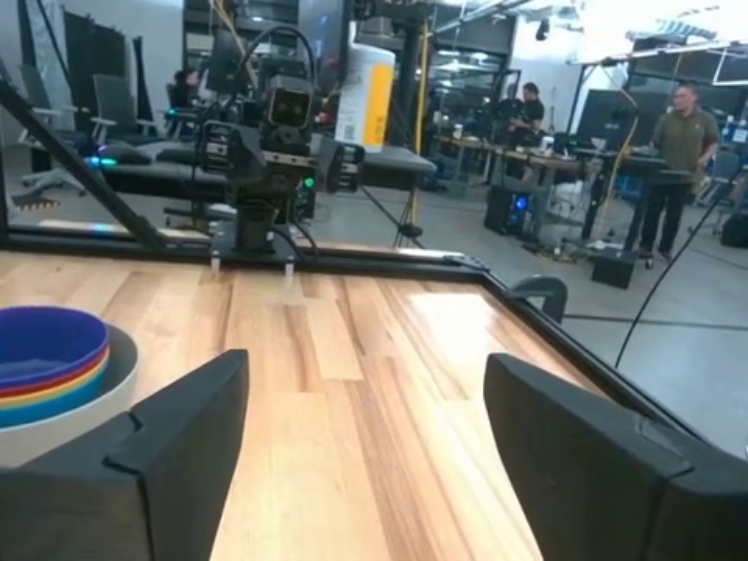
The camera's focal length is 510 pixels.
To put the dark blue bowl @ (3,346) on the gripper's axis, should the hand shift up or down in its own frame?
down
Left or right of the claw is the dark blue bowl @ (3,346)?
left
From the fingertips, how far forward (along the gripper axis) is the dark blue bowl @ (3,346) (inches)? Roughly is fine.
9
